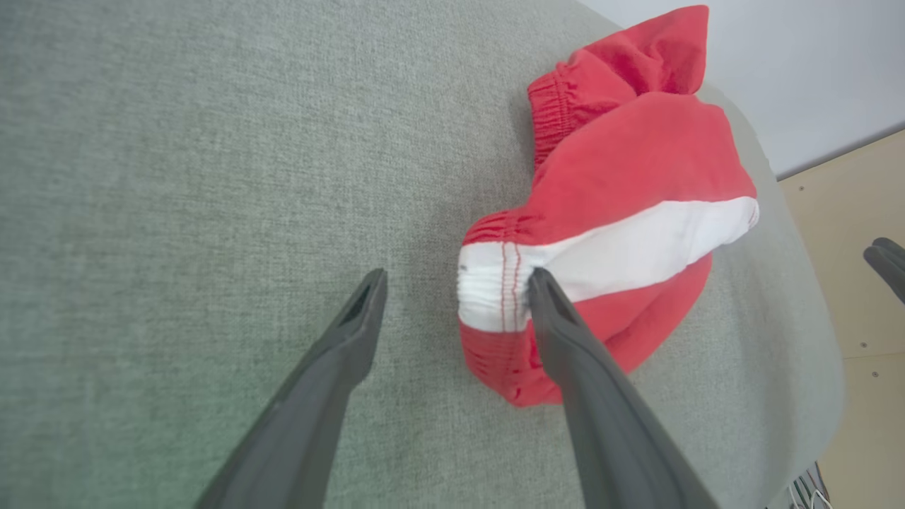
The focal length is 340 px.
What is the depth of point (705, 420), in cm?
21.0
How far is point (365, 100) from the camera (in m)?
0.143
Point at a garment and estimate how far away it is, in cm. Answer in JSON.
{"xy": [642, 196], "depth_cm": 15.1}
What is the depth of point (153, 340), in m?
0.088
